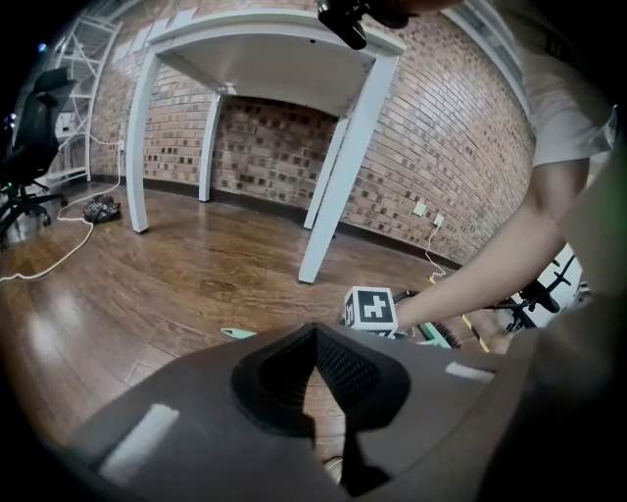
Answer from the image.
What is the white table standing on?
The white table is standing on the brown wooden floor.

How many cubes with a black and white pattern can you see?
There is one cube with a black and white pattern.

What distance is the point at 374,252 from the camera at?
~956 mm

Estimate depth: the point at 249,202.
~910 mm

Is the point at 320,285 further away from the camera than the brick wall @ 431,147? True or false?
false

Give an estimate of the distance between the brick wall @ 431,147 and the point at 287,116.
~987 mm

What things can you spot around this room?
I can see a white table, a black office chair, a brick wall, a wooden floor, white cables, a patterned cube and a person's arm.

